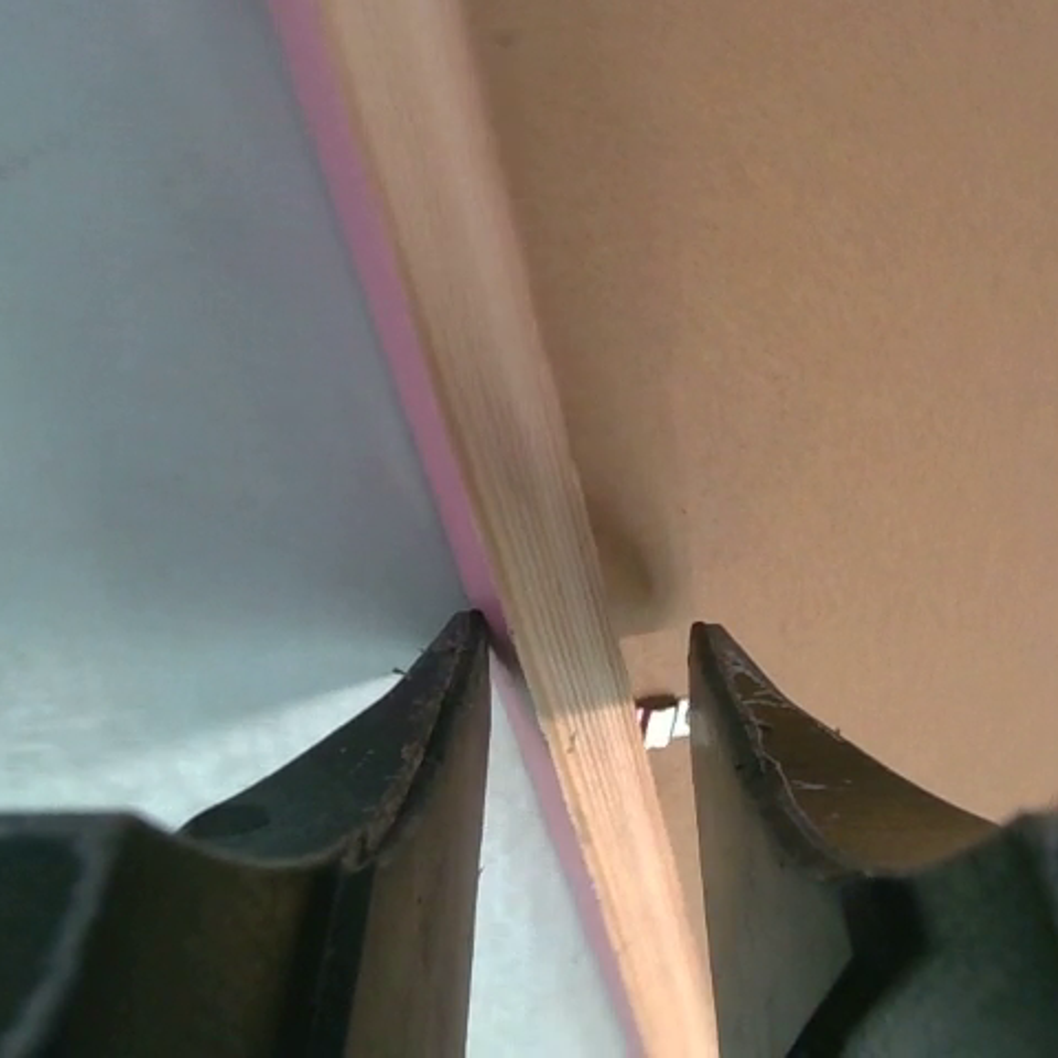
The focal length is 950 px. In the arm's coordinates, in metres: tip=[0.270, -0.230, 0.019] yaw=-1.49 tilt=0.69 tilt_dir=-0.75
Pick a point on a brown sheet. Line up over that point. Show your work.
Brown sheet: pixel (1019, 331)
Going straight down, the gripper lands at: (598, 637)
Offset right in the picture: about 0.099 m
Offset up in the picture: about 0.036 m
Picture right, in the arm's axes = (cos(yaw), sin(yaw)) = (cos(-1.49), sin(-1.49)) = (0.081, -0.997)
Picture up, in the arm's axes = (-sin(yaw), cos(yaw)) = (0.997, 0.081)
Move = offset right * picture right + offset up * picture up = 0.099 * (0.081, -0.997) + 0.036 * (0.997, 0.081) = (0.044, -0.096) m
New position = tip + move = (0.270, -0.230) + (0.044, -0.096) = (0.314, -0.326) m
Distance to move = sqrt(0.044^2 + (-0.096)^2) = 0.106 m
Already lined up (within 0.02 m)? 0.106 >= 0.02, so no
